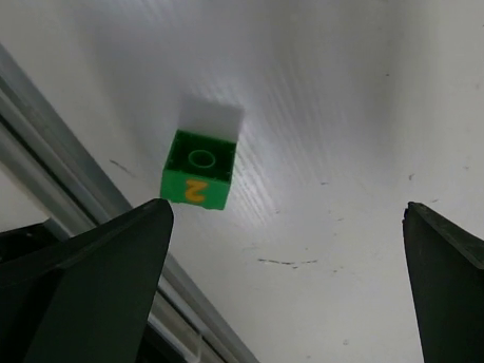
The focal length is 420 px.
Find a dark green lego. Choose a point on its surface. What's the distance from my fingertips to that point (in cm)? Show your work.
Where the fingertips would meet: at (280, 210), depth ≈ 14.9 cm
Dark green lego: at (199, 163), depth ≈ 19.9 cm
Ahead = object depth - fingertip depth = 19.9 - 14.9 = 5.0 cm
Right of the fingertips ≈ -4.1 cm
Down from the fingertips ≈ -1.7 cm
Straight-line distance = √(ahead² + right² + down²) = √(5.0² + (-4.1)² + (-1.7)²) = 6.7 cm
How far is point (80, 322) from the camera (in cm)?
9.2
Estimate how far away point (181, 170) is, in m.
0.190
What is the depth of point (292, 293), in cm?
30.5
